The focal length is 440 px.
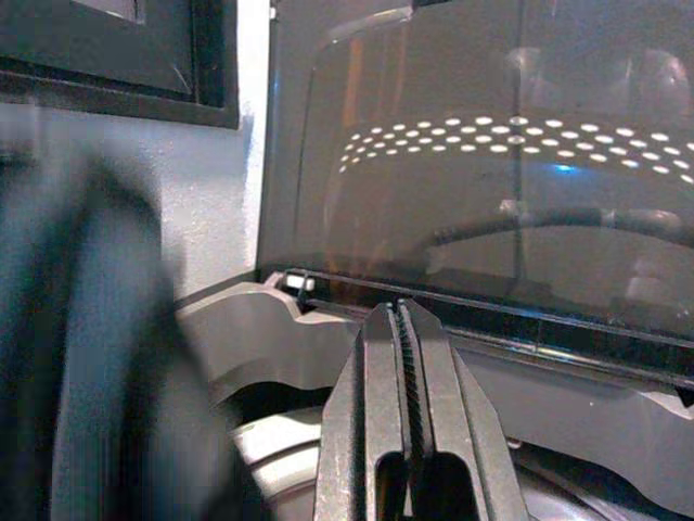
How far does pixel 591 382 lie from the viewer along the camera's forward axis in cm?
30.1

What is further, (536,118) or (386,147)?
(386,147)

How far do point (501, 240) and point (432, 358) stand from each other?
0.286 metres

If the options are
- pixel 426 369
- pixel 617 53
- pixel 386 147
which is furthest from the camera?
pixel 386 147

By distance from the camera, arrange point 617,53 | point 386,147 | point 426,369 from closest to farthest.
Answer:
point 426,369
point 617,53
point 386,147

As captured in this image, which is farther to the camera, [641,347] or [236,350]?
[236,350]

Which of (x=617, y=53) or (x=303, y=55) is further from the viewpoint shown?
(x=303, y=55)

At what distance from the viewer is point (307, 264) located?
16.66 inches

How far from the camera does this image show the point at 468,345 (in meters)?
0.336

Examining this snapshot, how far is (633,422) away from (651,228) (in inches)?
5.16

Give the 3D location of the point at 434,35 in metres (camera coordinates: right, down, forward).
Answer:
(0.066, -0.172, 0.340)

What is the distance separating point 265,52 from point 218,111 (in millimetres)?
156

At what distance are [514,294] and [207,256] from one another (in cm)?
39.4

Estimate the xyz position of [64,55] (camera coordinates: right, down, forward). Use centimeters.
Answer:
(-27.0, -18.8, 40.8)

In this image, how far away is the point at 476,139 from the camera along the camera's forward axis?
0.343 meters

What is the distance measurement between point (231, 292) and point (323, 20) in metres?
0.253

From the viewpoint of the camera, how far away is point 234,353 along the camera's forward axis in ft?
1.258

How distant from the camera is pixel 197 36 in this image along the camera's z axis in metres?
0.537

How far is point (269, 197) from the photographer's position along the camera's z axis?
1.411ft

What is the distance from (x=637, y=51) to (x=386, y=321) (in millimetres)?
303

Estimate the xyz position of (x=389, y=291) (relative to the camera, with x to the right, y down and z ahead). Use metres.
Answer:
(0.034, 0.031, 0.374)

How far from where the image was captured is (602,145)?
30.7cm

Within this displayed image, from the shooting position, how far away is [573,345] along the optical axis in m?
0.314
